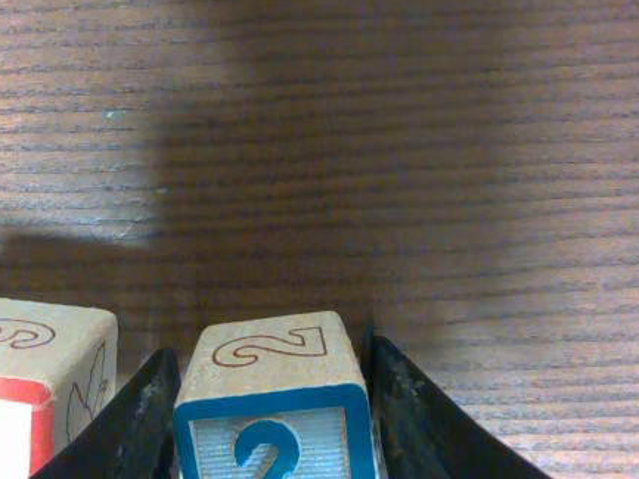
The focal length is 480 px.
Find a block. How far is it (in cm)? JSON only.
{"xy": [272, 420], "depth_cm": 7.1}
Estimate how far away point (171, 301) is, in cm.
10.0
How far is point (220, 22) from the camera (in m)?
0.092
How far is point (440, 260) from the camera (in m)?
0.098
